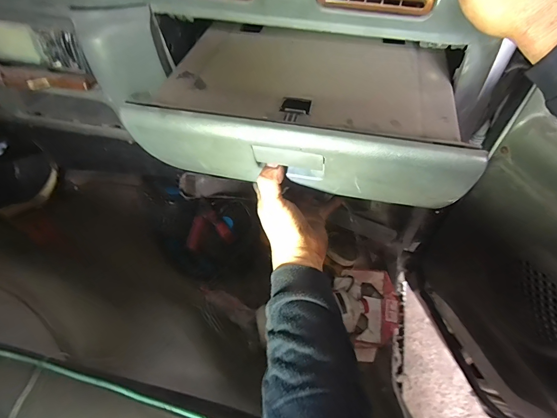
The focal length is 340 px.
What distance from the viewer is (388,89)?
343 millimetres

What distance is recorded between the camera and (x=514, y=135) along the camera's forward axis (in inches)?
17.93

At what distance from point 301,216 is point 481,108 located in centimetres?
37.8

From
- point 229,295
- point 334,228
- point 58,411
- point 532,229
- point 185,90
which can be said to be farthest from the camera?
point 334,228

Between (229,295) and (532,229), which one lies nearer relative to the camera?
(532,229)

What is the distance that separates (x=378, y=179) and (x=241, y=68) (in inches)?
7.83

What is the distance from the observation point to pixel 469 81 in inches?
13.20

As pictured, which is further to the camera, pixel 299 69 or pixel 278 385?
pixel 299 69

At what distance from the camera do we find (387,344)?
0.69 m

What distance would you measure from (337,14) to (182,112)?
0.588 ft

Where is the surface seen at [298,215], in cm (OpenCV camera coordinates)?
(2.3, 0.7, 37.2)

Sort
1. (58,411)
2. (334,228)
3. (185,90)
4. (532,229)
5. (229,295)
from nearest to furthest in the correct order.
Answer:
1. (58,411)
2. (185,90)
3. (532,229)
4. (229,295)
5. (334,228)

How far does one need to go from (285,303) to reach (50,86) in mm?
386

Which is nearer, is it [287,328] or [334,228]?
[287,328]

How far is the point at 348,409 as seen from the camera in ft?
0.90

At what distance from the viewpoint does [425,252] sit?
2.399 ft

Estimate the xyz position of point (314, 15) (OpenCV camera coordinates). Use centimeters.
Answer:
(3.7, -19.3, 33.0)

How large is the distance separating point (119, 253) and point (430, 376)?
1.19 metres

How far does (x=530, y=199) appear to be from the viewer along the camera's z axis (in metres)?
0.45

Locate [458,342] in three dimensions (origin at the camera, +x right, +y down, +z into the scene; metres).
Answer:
(0.415, 0.307, 0.769)

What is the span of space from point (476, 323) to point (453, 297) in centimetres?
5.8

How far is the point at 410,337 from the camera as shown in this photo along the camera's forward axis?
54.23 inches

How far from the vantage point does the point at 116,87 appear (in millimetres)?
422
